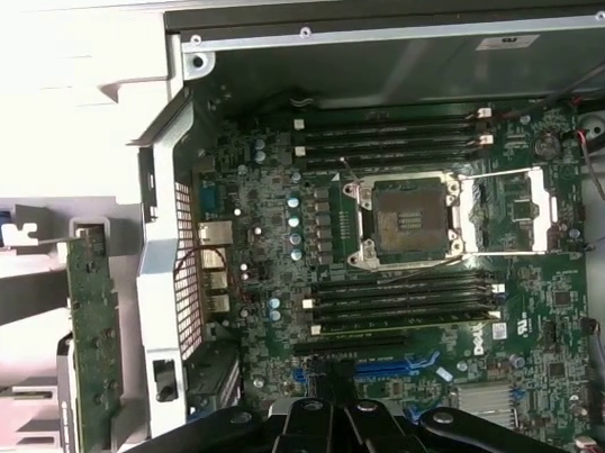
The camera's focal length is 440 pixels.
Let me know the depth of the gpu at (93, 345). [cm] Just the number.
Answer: 30.6
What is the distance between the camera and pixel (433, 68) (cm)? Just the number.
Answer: 27.5
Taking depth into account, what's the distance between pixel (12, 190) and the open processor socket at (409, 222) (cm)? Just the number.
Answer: 32.8
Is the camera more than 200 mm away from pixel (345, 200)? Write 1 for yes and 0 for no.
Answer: 1
